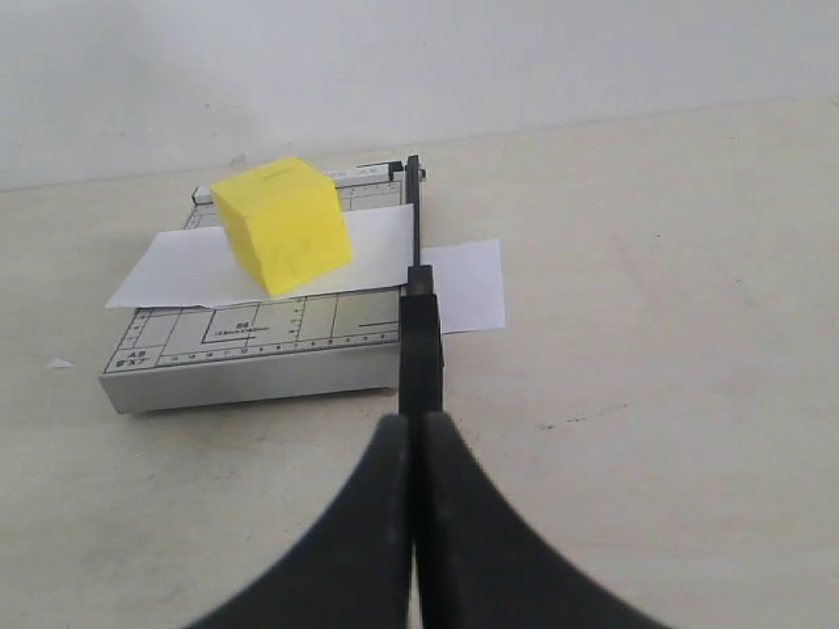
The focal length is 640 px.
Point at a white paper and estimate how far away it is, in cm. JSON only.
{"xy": [184, 262], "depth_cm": 46.0}
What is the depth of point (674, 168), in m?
0.559
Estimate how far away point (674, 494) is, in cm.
30.6
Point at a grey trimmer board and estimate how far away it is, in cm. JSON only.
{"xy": [249, 328], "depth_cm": 39.0}
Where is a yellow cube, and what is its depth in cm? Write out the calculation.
Pixel: (281, 223)
Edges: (263, 164), (307, 282)
Apparent size = sqrt((307 - 263)^2 + (282 - 164)^2) = 126 px
True size ≈ 8.3 cm
Depth = focal length * true size / apparent size = 640 * 8.3 / 126 = 42.2 cm
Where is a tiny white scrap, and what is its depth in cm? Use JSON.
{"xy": [59, 363], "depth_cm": 44.7}
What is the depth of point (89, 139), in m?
0.667
